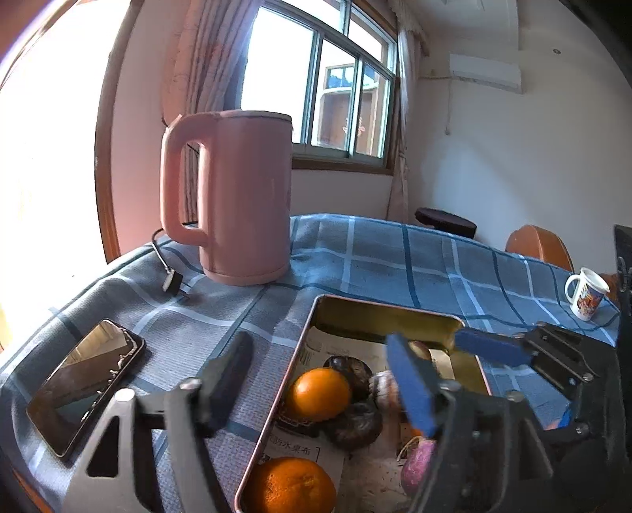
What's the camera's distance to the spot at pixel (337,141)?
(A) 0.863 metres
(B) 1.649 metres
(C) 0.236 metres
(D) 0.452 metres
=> B
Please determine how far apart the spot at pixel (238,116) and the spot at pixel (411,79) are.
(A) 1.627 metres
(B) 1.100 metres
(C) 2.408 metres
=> C
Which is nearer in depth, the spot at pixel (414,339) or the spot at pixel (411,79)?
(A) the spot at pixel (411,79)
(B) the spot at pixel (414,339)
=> B
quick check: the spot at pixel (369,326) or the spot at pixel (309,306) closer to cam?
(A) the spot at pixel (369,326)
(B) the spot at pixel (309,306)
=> A
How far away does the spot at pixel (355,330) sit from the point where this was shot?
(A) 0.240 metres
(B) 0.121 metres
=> A
